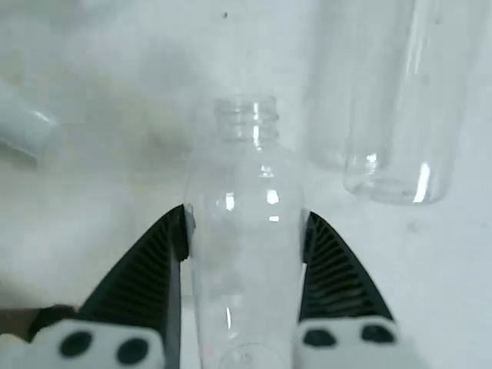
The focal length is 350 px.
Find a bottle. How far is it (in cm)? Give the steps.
Location: (254, 299)
Edge pixels: (188, 232), (303, 232)
Size in pixels = 303 − 188 = 115 px
Actual size ≈ 4.4 cm
Depth = focal length × actual size ÷ size in pixels = 350 × 4.4 ÷ 115 = 13.4 cm
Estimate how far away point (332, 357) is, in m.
0.071
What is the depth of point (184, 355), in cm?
18.0
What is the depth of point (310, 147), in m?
0.160
